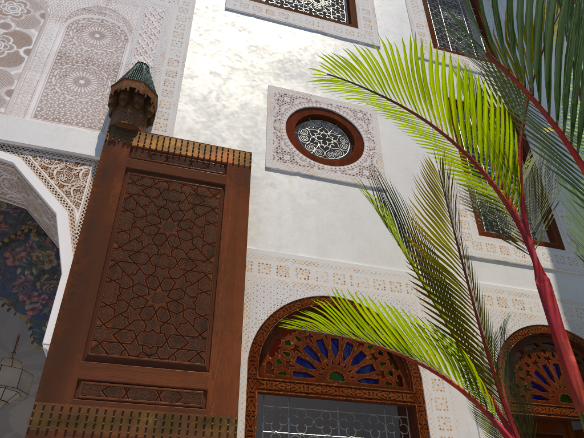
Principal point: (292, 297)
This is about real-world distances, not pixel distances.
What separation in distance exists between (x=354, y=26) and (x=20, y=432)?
3.45 meters

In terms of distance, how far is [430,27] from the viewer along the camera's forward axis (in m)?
3.15

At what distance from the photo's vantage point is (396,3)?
3.19 m

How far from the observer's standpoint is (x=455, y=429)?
1.76m

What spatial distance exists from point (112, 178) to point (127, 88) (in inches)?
17.4

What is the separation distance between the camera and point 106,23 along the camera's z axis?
2.36 meters

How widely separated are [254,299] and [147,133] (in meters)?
0.82

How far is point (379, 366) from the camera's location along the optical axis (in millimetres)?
1836

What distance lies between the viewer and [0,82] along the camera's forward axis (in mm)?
2020

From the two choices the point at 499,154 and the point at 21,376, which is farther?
the point at 21,376

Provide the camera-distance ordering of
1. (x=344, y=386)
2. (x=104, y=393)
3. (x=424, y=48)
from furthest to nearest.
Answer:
(x=424, y=48) > (x=344, y=386) > (x=104, y=393)

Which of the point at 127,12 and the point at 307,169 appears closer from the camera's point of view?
the point at 307,169

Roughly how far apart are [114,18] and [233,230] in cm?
137

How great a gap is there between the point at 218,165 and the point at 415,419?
4.06ft

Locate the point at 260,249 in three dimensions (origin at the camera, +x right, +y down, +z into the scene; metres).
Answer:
(-0.12, -0.19, 1.94)

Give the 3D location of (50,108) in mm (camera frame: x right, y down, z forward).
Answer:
(-976, -768, 2020)

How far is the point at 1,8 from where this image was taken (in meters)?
2.23

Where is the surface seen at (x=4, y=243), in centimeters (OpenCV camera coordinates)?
(-114, -22, 199)

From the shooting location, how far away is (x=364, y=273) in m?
2.01

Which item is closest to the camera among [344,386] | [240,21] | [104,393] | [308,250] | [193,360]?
[104,393]

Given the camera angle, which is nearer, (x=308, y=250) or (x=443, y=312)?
(x=443, y=312)

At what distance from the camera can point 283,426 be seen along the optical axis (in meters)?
4.01

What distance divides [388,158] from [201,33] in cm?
115
